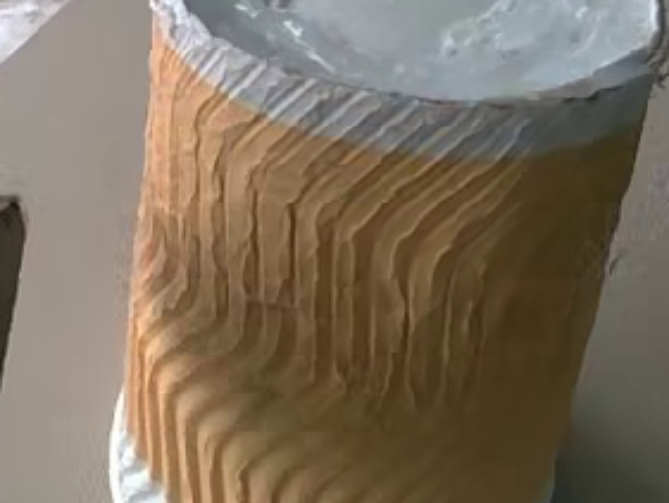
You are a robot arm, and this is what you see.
Query: Looking at this photo, what's the depth of pixel [194, 25]? Answer in inches.
Result: 3.5
Query: Okay, pixel [536, 282] versus pixel [108, 13]: which one's closer to the camera?
Result: pixel [536, 282]
Query: The cup @ [386, 284] is less than 2 inches from camera, true? Reply YES or NO.
Result: NO
